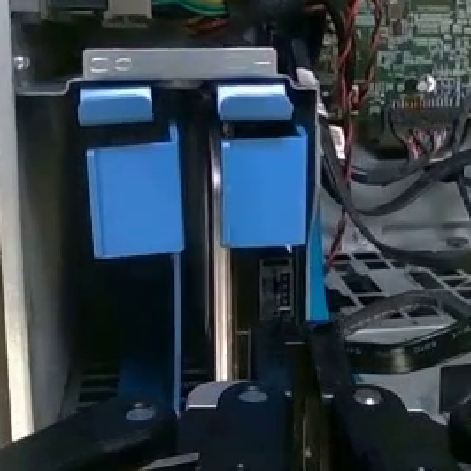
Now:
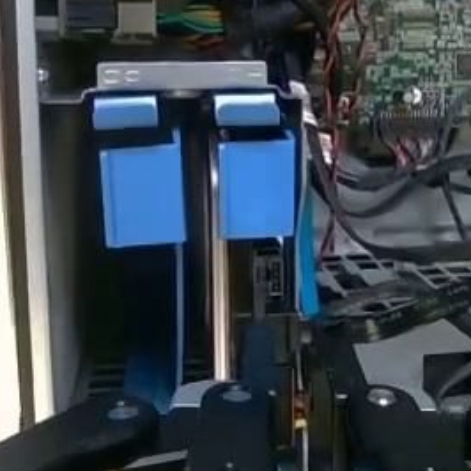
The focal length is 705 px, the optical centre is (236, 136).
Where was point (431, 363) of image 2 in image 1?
[448, 376]
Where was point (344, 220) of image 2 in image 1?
[358, 220]
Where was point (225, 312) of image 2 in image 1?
[228, 326]
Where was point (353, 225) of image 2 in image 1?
[366, 225]
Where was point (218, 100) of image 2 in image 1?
[222, 91]
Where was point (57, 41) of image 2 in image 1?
[39, 24]
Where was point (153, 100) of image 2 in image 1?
[147, 91]
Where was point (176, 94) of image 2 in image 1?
[173, 85]
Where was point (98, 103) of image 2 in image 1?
[84, 95]
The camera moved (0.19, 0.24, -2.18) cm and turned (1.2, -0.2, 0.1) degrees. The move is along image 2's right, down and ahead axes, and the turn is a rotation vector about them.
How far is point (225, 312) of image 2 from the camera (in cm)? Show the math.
In image 1: (228, 326)
Lens distortion: small
With the camera's turn undone = (228, 326) rotated by (-1.2, 0.2, -0.1) degrees = (231, 342)
Disparity in y = 342 - 312 = 30 px
Pixels from centre = 342 - 136 = 206 px
Depth = (focal length × move down - pixels from centre × move ahead) / disparity = (705 × 0.24 - 206 × (-2.18)) / 30 = (169.2 - (-449.08)) / 30 = 618.28 / 30 = 20.6 cm
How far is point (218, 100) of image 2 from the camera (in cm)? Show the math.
In image 1: (222, 91)
Lens distortion: small
With the camera's turn undone = (222, 91) rotated by (-1.2, 0.2, -0.1) degrees = (224, 106)
Disparity in x = 224 - 218 = 6 px, too small to triangulate
Depth ≈ 18.1 cm
